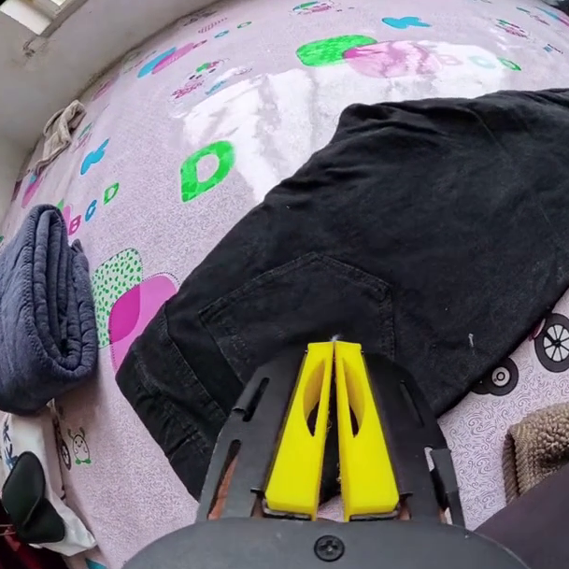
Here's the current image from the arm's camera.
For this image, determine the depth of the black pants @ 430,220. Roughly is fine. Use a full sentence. The range from the camera to the black pants @ 430,220 is 20 centimetres.
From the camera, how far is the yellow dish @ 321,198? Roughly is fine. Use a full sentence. I can't tell, because I don't see any yellow dish.
